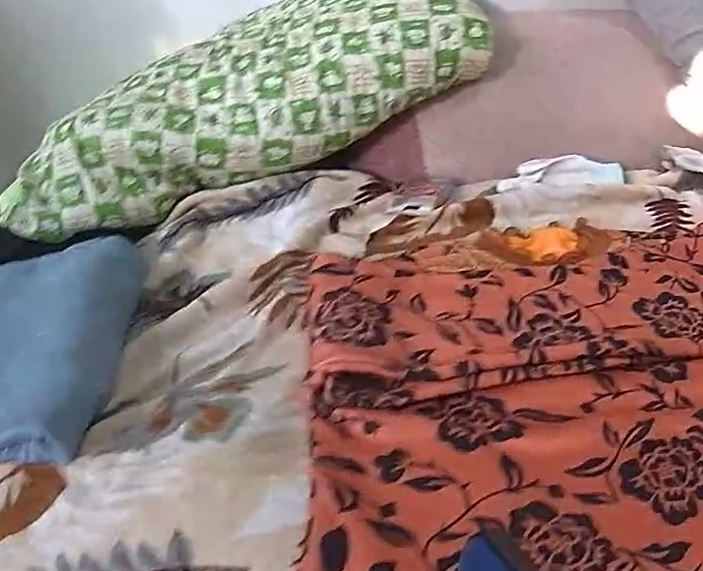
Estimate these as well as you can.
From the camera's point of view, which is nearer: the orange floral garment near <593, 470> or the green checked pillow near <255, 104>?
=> the orange floral garment
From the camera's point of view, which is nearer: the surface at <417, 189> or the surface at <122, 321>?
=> the surface at <122, 321>
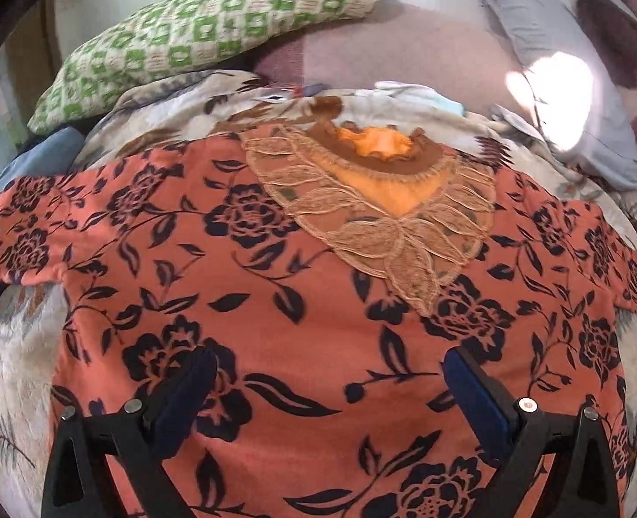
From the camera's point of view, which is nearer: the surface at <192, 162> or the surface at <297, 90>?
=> the surface at <192, 162>
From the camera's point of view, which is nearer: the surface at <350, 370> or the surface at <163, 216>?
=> the surface at <350, 370>
